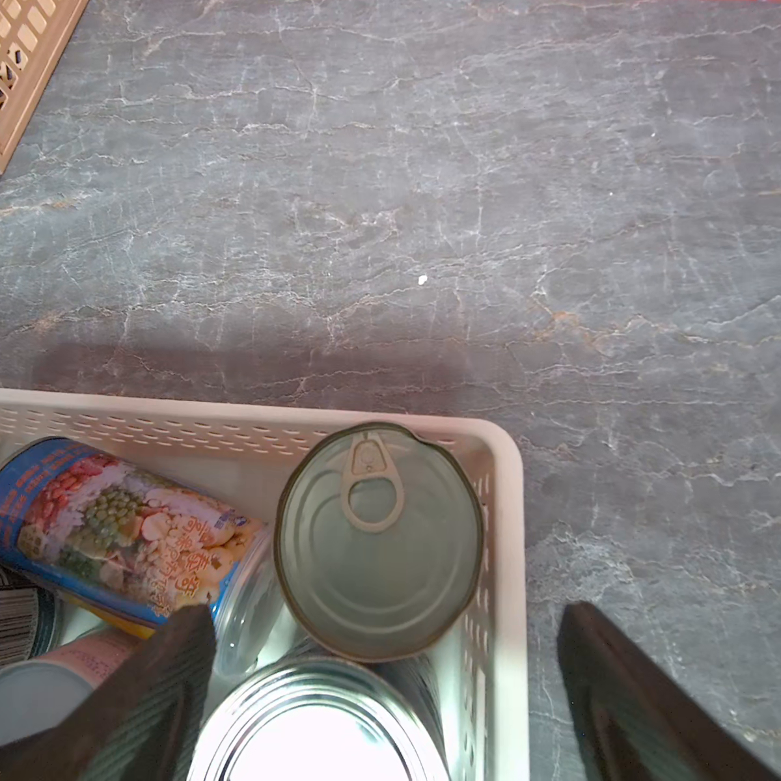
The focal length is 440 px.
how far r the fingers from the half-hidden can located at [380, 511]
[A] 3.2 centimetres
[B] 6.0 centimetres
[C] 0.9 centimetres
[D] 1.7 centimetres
B
